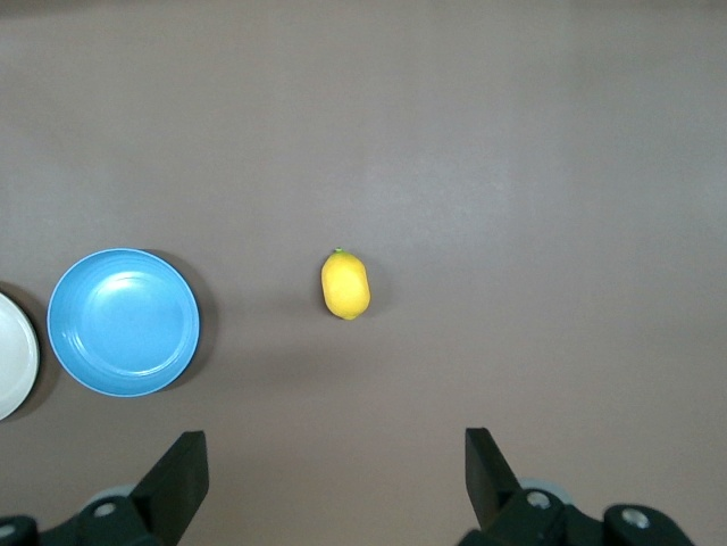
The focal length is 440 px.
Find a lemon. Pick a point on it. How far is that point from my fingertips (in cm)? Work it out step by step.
Where the fingertips would meet: pixel (337, 435), depth ≈ 16.4 cm
Lemon: pixel (344, 281), depth ≈ 53.9 cm
Ahead = object depth - fingertip depth = 53.9 - 16.4 = 37.5 cm
Right of the fingertips ≈ -1.5 cm
Down from the fingertips ≈ -5.2 cm
Distance = √(ahead² + right² + down²) = √(37.5² + (-1.5)² + (-5.2)²) = 37.9 cm
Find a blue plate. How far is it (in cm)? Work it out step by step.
Location: (122, 307)
Edge pixels: (48, 322), (199, 322)
Apparent size = 199 - 48 = 151 px
Actual size ≈ 19.6 cm
Distance = focal length × actual size / apparent size = 440 × 19.6 / 151 = 57.1 cm
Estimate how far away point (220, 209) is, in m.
0.593
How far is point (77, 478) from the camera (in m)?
0.610
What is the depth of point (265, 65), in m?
0.583
